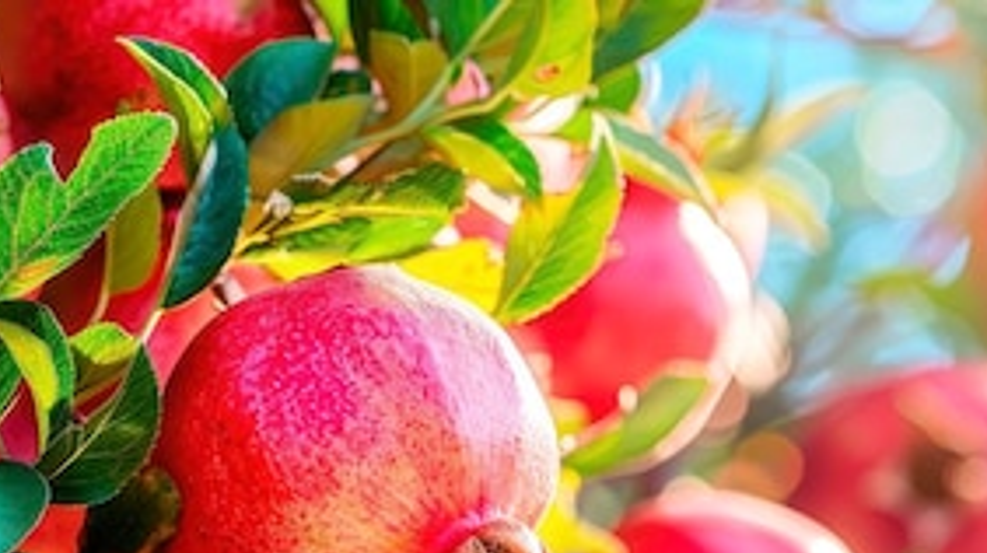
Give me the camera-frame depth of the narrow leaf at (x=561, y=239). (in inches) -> roughly 33.2 in
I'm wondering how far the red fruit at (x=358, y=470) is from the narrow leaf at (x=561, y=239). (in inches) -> roughly 3.8 in
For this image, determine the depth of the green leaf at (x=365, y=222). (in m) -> roughly 0.824 m
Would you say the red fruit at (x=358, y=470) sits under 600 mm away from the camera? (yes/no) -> no
